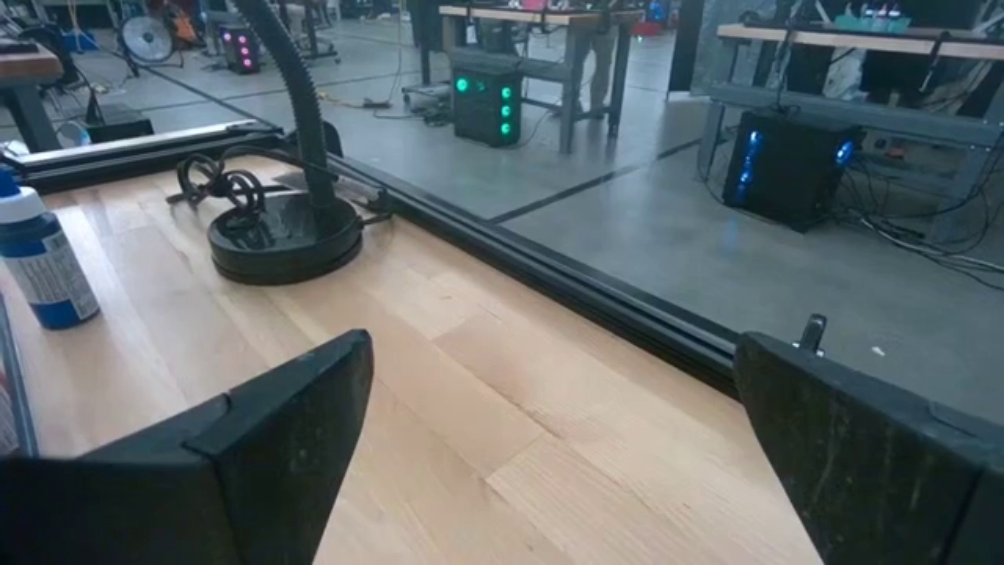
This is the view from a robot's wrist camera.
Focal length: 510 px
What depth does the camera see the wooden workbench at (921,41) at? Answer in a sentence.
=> In camera coordinates, the wooden workbench at (921,41) has a depth of 184 cm.
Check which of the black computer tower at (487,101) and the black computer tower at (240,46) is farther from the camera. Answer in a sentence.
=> Out of the black computer tower at (487,101) and the black computer tower at (240,46), the one further from the camera is the black computer tower at (240,46).
